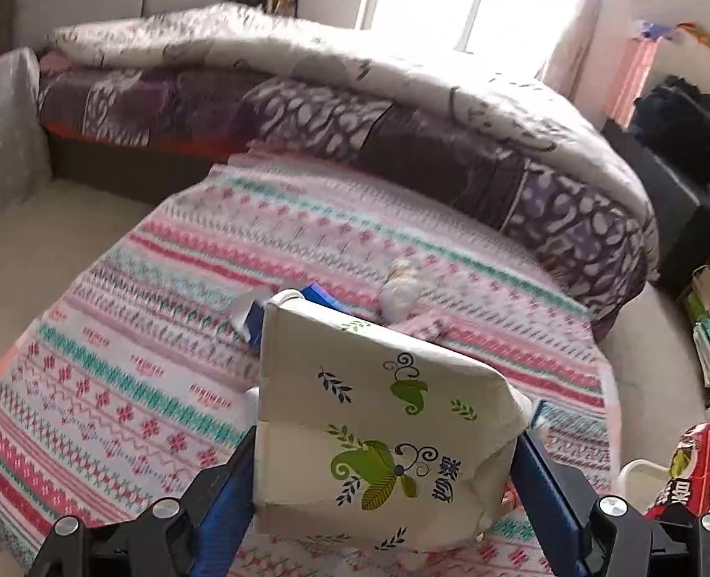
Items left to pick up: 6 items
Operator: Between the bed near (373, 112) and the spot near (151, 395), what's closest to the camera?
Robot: the spot near (151, 395)
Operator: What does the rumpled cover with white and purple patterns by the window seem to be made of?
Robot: Fabric
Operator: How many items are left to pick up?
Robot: 6 items
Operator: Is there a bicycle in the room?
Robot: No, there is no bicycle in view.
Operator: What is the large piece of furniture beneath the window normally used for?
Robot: Sleeping or resting
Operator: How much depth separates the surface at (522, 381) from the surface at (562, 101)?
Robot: 94.9 centimeters
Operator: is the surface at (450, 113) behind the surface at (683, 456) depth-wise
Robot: yes
